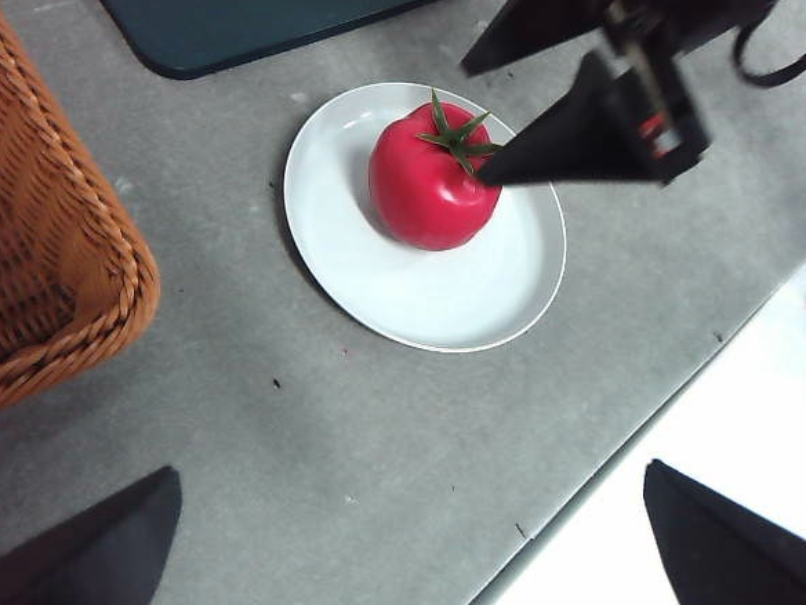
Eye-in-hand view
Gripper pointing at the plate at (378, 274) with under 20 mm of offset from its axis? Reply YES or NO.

NO

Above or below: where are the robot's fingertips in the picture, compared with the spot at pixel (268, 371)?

below

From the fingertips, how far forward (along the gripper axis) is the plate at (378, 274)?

26 cm

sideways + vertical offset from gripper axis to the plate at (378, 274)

left by 2 cm, down by 3 cm

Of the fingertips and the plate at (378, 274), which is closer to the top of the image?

the plate at (378, 274)

